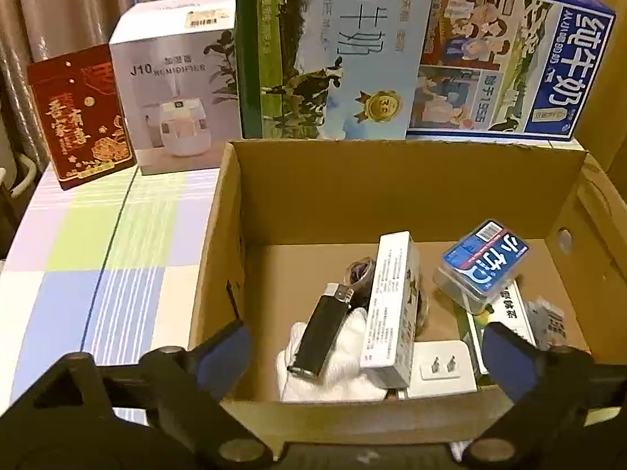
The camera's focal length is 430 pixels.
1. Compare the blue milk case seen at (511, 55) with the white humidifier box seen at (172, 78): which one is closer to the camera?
the white humidifier box
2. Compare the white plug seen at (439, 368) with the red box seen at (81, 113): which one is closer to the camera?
the white plug
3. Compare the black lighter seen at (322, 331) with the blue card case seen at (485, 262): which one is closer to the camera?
the black lighter
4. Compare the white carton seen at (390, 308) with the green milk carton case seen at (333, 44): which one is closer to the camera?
the white carton
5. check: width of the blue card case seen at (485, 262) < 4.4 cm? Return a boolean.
false
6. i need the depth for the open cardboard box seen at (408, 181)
37.0 cm
